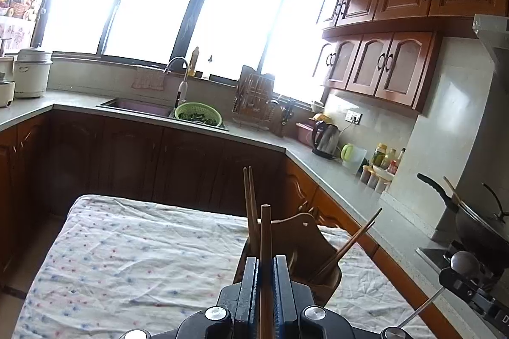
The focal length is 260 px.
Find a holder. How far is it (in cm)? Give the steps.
Pixel: (319, 245)
Opposite edges: (282, 219), (334, 292)
Size in pixels = √((334 − 282)² + (292 − 219)²) = 90 px
Actual size ≈ 13.4 cm
Depth = focal length × actual size / size in pixels = 260 × 13.4 / 90 = 38.7 cm
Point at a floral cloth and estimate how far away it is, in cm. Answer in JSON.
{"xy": [127, 258], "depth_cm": 42.5}
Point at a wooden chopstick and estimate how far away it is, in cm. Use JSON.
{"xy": [266, 325], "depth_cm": 11.4}
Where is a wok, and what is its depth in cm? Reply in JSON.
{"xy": [483, 234], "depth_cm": 55.1}
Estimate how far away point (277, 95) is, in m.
2.10
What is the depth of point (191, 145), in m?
1.39
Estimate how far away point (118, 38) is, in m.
1.57
